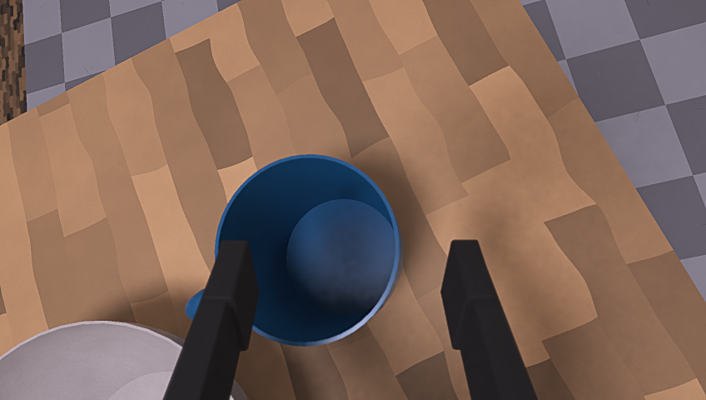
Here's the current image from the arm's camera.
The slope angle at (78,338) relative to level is 67°.
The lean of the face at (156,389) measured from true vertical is 90°.
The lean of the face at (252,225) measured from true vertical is 1°.
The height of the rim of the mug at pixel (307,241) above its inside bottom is 75 mm.
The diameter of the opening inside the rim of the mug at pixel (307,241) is 70 mm.
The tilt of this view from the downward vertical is 14°.
